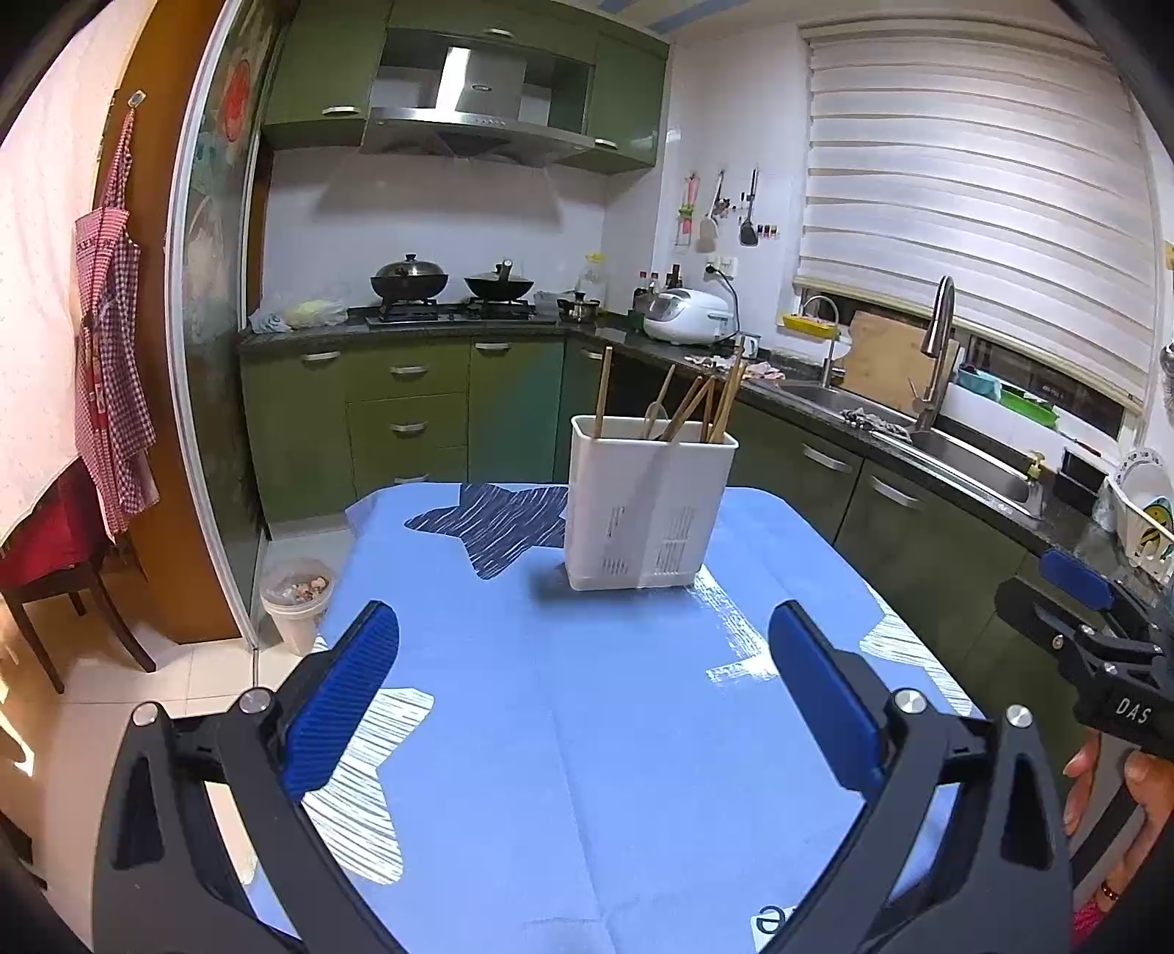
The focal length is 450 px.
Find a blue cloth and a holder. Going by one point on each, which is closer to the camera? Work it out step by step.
Blue cloth: at (588, 734), depth ~ 28.2 cm
Holder: at (650, 507), depth ~ 39.6 cm
Comparison: 28.2 < 39.6
Closer: blue cloth
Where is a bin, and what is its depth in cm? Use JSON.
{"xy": [298, 602], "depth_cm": 104.8}
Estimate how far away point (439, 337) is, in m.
1.528
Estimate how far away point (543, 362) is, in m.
1.788
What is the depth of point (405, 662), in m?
0.320
